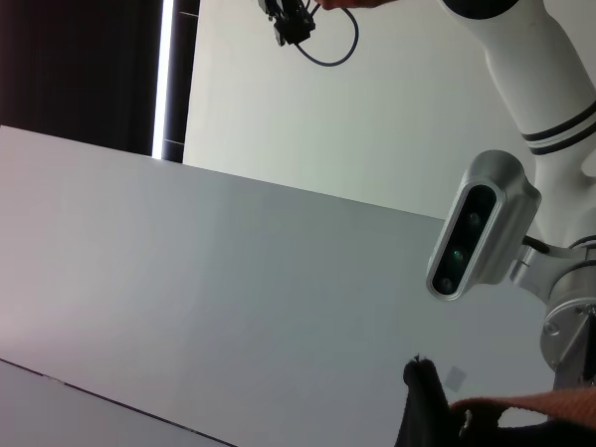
Prompt: Can you tell me which is farther away, the spot at pixel (306, 129) or the spot at pixel (65, 109)?
Response: spot at pixel (65, 109)

Prompt: Can you tell me which is farther away, the spot at pixel (223, 30) or the spot at pixel (228, 324)?
Response: spot at pixel (223, 30)

Prompt: Can you tell me which is farther away, the spot at pixel (12, 252) or the spot at pixel (489, 118)?
Response: spot at pixel (489, 118)

